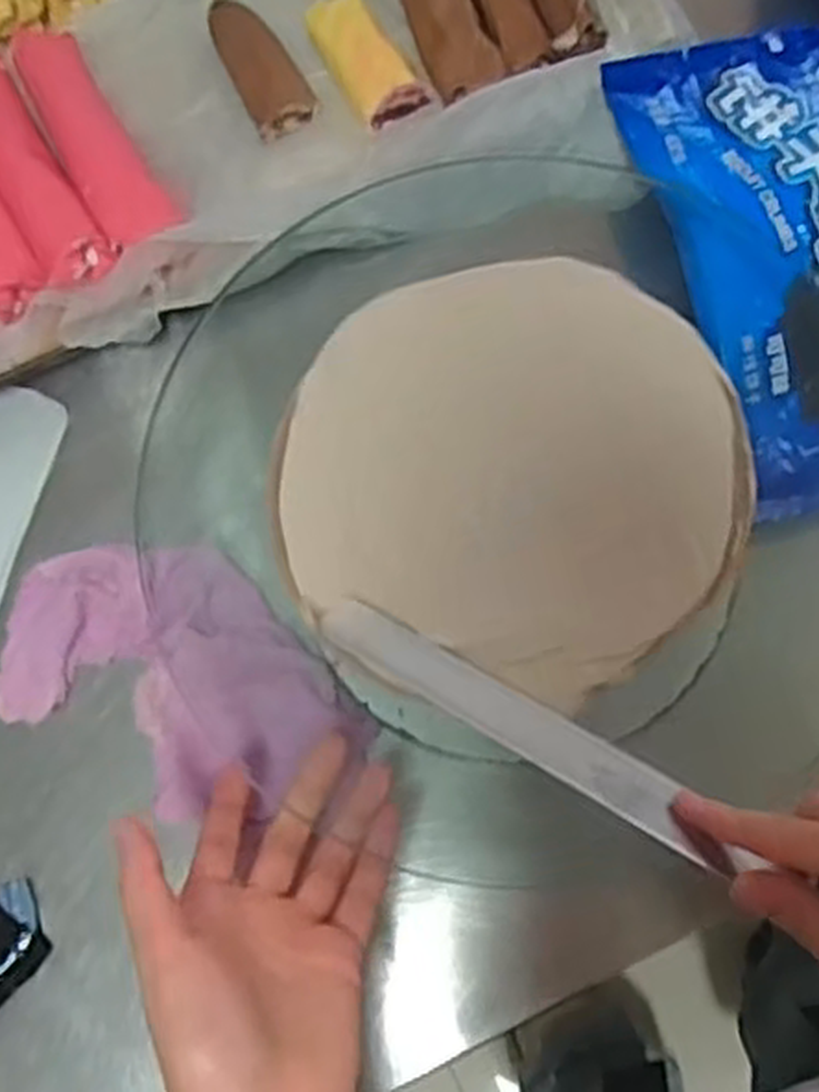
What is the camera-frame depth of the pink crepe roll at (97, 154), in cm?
60.0
